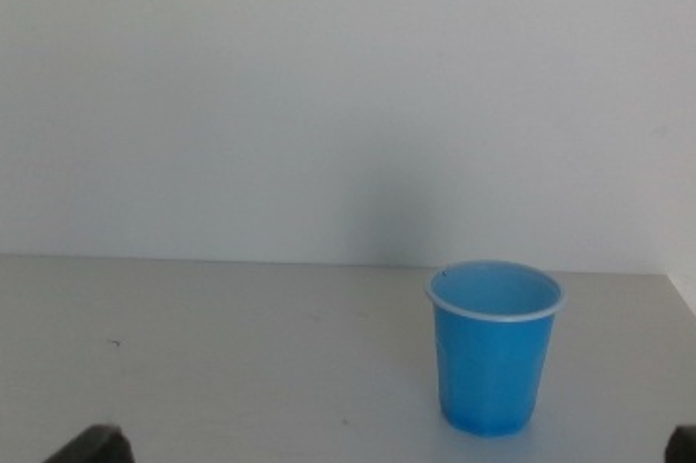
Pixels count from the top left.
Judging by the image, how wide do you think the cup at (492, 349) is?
~2.2 in.
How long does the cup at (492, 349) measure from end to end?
~3.8 in.
